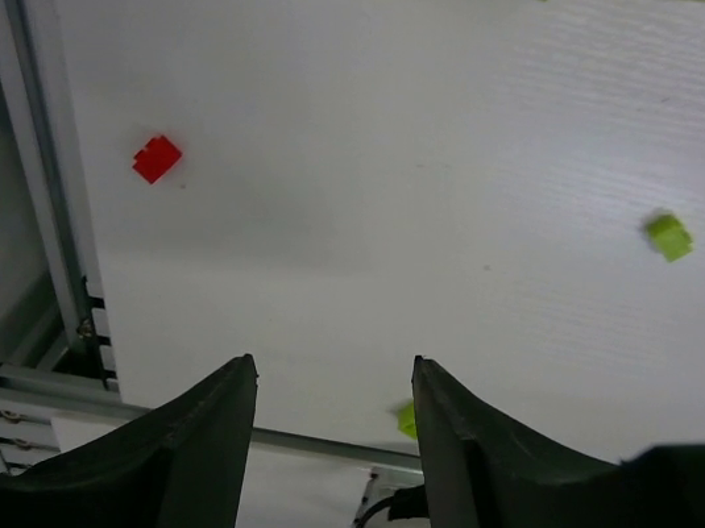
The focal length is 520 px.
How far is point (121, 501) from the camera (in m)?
0.068
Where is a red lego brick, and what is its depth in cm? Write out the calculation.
Pixel: (158, 157)
Opposite edges: (140, 174), (172, 142)
Apparent span = √((172 − 140)² + (174 − 142)²) = 45 px
Physical span ≈ 1.8 cm
Depth = focal length × physical span ÷ apparent span = 520 × 1.8 ÷ 45 = 20.8 cm
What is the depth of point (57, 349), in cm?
33.7
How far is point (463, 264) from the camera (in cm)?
22.1
